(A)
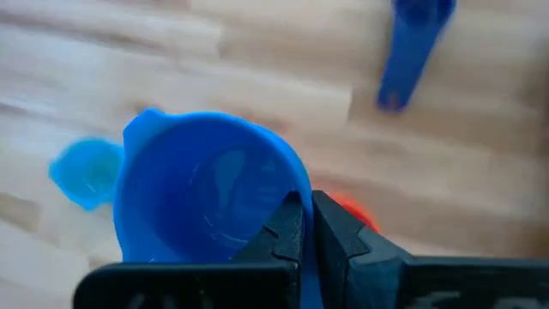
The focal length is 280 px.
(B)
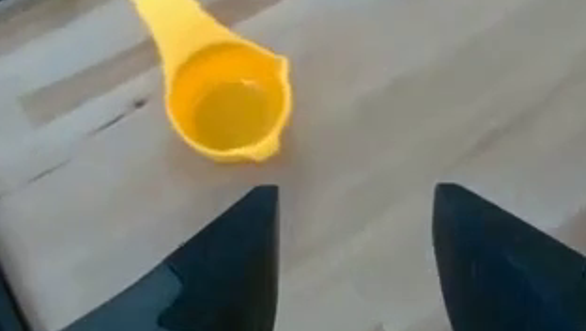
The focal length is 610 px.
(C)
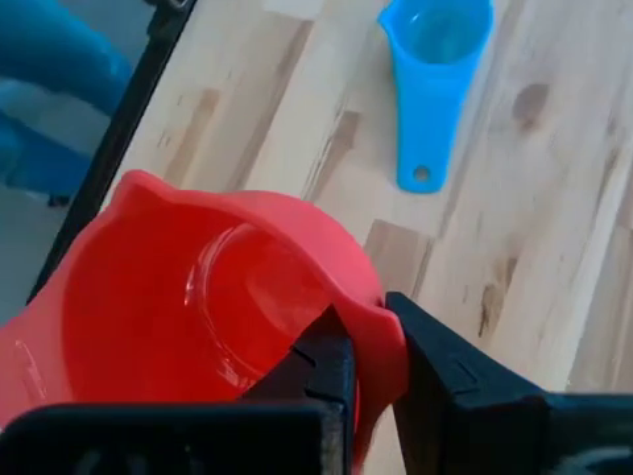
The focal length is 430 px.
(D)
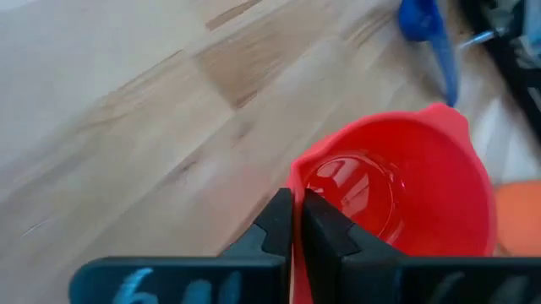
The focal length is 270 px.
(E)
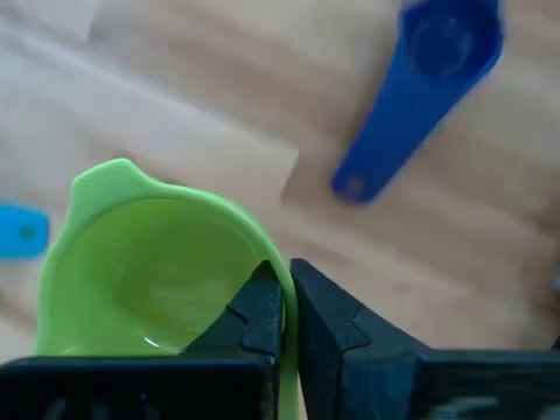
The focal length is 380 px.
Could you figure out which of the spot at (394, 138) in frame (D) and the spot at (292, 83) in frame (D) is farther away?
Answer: the spot at (292, 83) in frame (D)
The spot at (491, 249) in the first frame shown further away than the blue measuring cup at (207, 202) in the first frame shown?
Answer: yes
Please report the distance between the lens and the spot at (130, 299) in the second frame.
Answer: 6.7 cm
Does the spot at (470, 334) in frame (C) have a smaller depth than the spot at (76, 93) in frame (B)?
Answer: yes
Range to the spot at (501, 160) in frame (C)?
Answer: 26.1 cm
